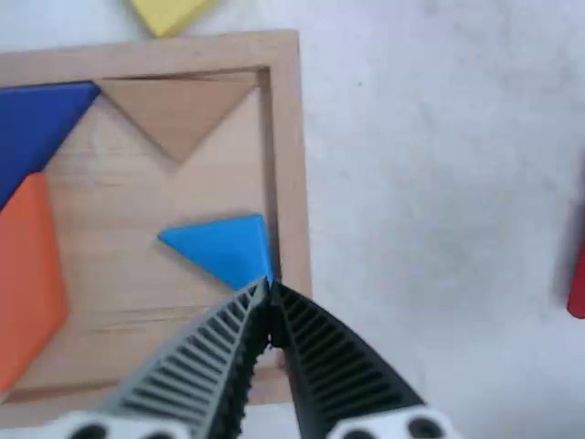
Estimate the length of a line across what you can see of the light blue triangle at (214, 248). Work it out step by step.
True span ≈ 2.0 cm
Endpoints: (210, 221), (221, 281)
Span in pixels = √((221 − 210)² + (281 − 221)²) = 61 px
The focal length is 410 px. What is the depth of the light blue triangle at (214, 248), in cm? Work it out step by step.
Depth = focal length × true span / span in pixels = 410 × 2.0 / 61 = 13.4 cm
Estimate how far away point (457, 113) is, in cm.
13.2
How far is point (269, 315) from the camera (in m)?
0.121
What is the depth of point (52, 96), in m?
0.122
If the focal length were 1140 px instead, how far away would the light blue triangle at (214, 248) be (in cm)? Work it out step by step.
Depth = focal length × true span / span in pixels = 1140 × 2.0 / 61 = 37.4 cm
